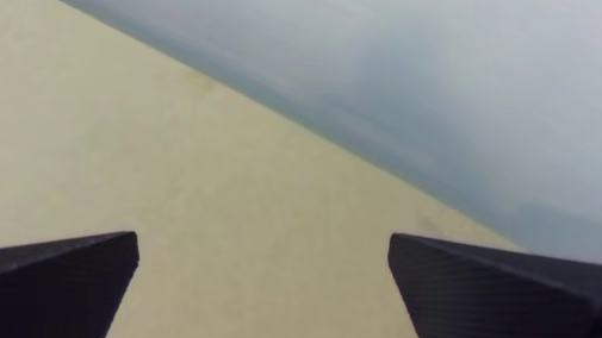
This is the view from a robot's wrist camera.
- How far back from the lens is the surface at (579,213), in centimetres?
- 52.1cm.
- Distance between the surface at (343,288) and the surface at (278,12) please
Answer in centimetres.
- Around 36.4cm, point to point.
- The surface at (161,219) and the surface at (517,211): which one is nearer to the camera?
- Pretty sure it's the surface at (161,219).
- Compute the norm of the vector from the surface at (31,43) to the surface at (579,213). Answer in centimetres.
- Looks like 81.1cm.
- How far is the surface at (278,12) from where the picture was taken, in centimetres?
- The depth is 52.2cm.
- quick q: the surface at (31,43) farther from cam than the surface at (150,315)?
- yes
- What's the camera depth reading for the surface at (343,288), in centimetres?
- Estimated at 36.1cm.
